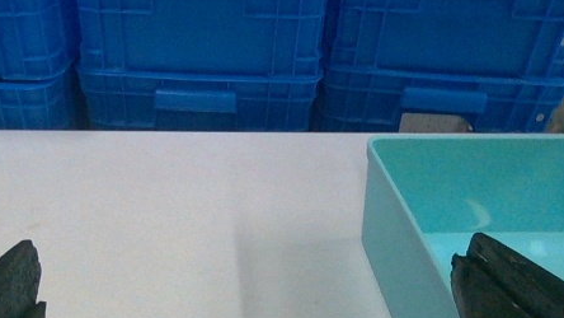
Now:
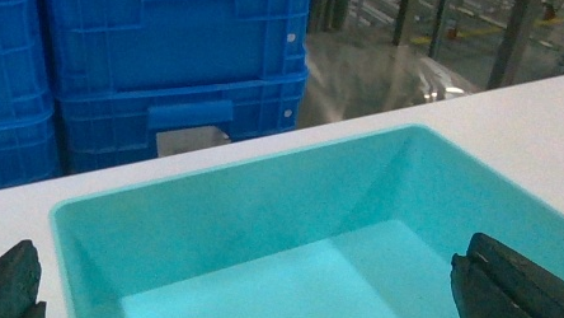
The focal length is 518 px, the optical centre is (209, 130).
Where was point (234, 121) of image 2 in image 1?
[483, 114]
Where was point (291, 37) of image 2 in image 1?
out of view
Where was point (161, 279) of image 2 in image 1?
[431, 227]
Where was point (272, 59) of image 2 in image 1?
[539, 60]
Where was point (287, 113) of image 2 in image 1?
[539, 117]
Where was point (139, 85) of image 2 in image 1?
[399, 66]
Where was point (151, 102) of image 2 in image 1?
[408, 83]
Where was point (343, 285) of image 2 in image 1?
out of view
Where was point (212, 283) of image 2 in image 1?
hidden
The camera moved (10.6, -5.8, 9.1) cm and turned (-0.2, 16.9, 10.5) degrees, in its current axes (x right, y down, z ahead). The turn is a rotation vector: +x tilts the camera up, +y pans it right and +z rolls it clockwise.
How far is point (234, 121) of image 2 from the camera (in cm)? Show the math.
Same point in image 1: (483, 114)
Lens distortion: small
Corrected for the turn = (483, 114) rotated by (0.2, -16.9, -10.5) degrees = (304, 82)
Disparity in x = 304 - 234 = 70 px
Pixels from centre = 304 - 209 = 95 px
Depth = (focal length × move right - pixels from centre × move ahead) / disparity = (518 × 10.6 - 95 × 9.1) / 70 = (5490.8 - 864.5) / 70 = 4626.3 / 70 = 66.1 cm
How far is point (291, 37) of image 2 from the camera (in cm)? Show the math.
Same point in image 1: out of view, so can't triangulate
Depth ≈ 63.0 cm
